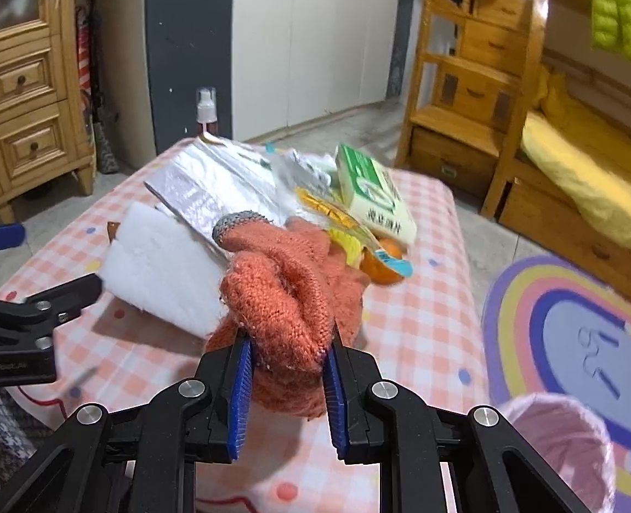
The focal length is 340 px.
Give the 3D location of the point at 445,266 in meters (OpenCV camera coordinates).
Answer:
(0.138, 0.012, 0.338)

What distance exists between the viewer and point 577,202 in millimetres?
964

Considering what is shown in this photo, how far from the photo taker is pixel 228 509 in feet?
0.496

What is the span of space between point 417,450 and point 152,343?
0.222 m

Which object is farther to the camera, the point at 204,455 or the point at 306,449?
the point at 306,449

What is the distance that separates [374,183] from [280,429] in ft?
0.891

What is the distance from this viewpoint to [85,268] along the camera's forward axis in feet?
0.901

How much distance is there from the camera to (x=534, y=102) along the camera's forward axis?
4.945 feet

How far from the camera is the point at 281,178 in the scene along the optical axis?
265mm

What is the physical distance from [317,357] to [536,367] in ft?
2.972

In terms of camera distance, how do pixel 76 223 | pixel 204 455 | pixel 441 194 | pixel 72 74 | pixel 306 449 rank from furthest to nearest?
pixel 72 74 → pixel 441 194 → pixel 76 223 → pixel 306 449 → pixel 204 455

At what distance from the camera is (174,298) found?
8.31 inches

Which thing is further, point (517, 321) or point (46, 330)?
point (517, 321)

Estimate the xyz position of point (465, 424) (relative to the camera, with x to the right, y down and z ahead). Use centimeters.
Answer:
(3.7, 4.1, 6.9)

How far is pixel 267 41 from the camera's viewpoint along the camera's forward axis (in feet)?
4.136

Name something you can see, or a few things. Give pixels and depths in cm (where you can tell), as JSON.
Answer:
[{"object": "spray bottle", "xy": [206, 110], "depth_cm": 48.3}, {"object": "checked tablecloth", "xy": [420, 325], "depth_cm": 27.1}, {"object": "rainbow rug", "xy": [612, 363]}, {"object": "wooden cabinet", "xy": [26, 61], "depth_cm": 64.2}, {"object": "pink-lined bin", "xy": [556, 450]}, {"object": "bunk bed", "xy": [615, 137]}]

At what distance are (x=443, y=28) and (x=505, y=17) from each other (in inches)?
27.33

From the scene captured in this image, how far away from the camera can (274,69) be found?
1389mm
